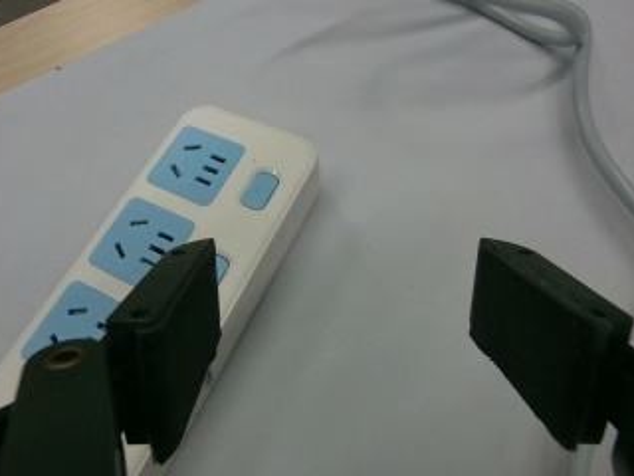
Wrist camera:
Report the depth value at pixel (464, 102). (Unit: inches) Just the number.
9.2

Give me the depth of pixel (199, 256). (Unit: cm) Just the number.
9.1

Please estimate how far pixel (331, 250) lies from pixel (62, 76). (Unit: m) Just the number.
0.206

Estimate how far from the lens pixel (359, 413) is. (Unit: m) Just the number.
0.171

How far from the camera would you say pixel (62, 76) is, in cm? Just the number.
26.2

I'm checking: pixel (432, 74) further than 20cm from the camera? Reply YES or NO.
YES

